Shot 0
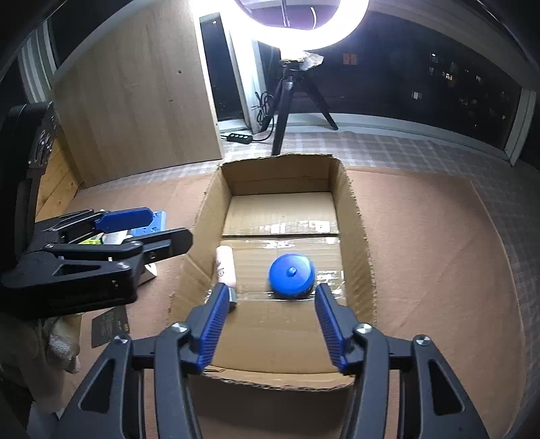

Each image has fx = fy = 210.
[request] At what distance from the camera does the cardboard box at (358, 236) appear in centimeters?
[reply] I'd estimate 19.0 centimeters.
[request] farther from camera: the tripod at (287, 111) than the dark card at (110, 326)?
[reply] yes
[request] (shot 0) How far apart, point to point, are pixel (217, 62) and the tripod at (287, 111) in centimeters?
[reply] They're about 23.5 centimeters apart.
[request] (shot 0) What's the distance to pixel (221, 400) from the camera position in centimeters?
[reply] The camera is 15.3 centimeters from pixel (221, 400).
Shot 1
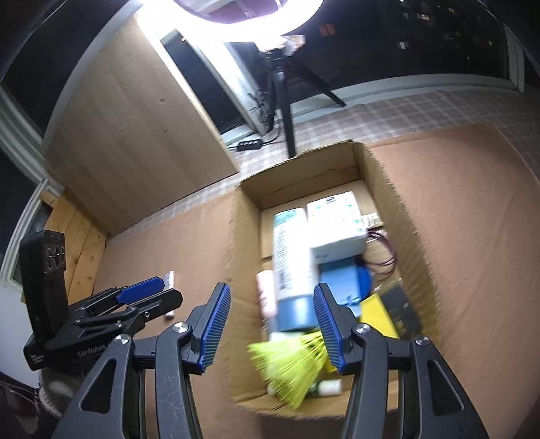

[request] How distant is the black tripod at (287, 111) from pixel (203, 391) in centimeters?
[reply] Roughly 44.3 centimeters.
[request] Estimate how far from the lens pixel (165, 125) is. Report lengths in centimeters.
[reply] Estimated at 32.5 centimeters.
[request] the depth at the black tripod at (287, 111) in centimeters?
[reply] 32.0 centimeters from the camera.
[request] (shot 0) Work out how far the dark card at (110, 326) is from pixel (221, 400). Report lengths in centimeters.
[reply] About 19.7 centimeters, straight-line.
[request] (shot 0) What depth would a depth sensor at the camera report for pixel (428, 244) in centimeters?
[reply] The camera is 22.8 centimeters from pixel (428, 244).
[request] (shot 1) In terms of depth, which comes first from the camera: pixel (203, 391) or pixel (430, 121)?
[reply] Pixel (203, 391).
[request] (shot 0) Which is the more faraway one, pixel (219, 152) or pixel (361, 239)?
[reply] Pixel (219, 152).
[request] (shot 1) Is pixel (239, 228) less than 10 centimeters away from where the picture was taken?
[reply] no
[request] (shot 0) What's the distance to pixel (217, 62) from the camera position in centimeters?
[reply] Around 35.8 centimeters.
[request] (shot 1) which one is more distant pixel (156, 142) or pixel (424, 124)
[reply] Pixel (156, 142) is farther.
